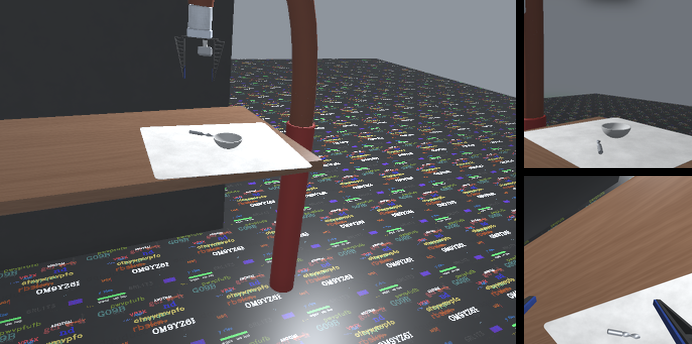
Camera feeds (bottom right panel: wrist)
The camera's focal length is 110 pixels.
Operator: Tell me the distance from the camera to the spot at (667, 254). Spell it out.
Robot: nineteen centimetres
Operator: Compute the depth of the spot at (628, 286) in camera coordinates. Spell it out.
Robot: twenty-one centimetres
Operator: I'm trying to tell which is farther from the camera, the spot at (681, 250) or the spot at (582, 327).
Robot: the spot at (582, 327)
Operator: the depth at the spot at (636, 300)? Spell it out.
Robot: twenty-two centimetres
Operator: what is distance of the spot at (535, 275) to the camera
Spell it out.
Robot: twenty centimetres
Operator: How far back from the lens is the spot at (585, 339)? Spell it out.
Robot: twenty-six centimetres
